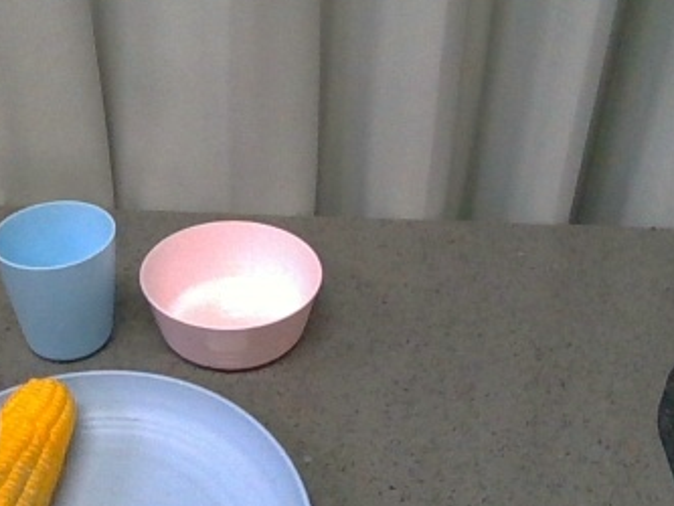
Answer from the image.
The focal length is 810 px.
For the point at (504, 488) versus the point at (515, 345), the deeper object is the point at (515, 345).
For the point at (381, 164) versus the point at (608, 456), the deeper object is the point at (381, 164).
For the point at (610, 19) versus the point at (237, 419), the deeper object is the point at (610, 19).
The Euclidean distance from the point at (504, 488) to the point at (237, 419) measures 15 cm.
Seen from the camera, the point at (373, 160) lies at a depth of 68 cm.
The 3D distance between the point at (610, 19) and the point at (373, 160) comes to 21 cm.
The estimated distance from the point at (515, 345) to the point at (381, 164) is 20 cm.
